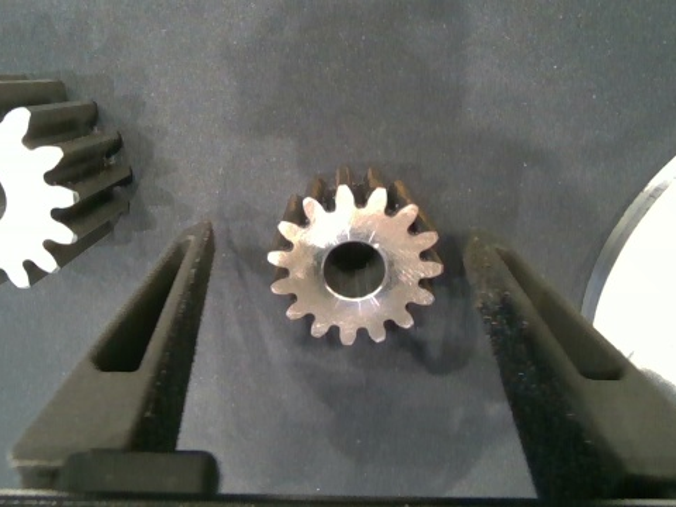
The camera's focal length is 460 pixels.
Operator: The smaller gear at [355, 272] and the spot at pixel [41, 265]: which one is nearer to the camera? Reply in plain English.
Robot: Comparing how far the smaller gear at [355, 272] and the spot at pixel [41, 265] are from the camera, the nearer is the spot at pixel [41, 265].
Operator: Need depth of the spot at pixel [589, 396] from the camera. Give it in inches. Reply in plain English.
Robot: The spot at pixel [589, 396] sits 3.0 inches from the camera.
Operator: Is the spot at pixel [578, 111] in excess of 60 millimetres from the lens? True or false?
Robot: True
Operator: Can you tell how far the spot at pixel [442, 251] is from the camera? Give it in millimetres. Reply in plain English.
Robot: Measured from the camera, the spot at pixel [442, 251] is 138 millimetres away.
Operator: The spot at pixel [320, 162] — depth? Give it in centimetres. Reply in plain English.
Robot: The spot at pixel [320, 162] has a depth from the camera of 12.8 centimetres.
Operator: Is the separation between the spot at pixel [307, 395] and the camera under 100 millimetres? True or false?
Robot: False
